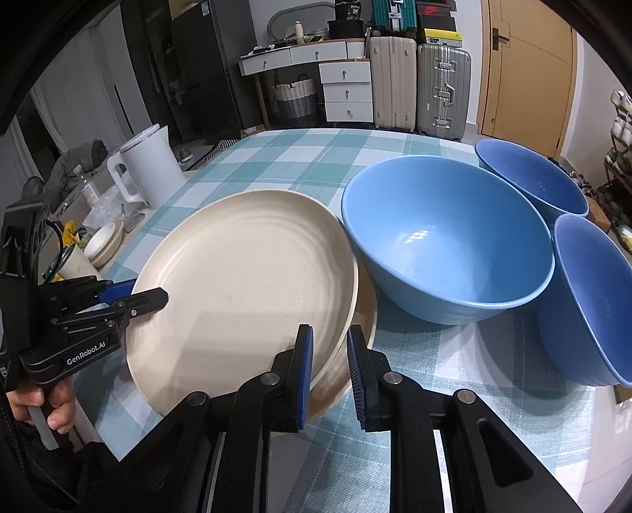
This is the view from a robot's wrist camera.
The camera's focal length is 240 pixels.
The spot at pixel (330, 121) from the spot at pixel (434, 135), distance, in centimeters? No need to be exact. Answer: 84 cm.
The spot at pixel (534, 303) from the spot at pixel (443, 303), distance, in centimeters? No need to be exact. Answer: 18 cm.
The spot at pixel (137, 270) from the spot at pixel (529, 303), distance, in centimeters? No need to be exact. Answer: 54 cm.
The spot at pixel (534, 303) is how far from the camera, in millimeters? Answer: 196 mm.
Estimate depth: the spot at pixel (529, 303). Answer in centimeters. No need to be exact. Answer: 20 cm.
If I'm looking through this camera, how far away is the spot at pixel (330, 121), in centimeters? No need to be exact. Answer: 171 cm.
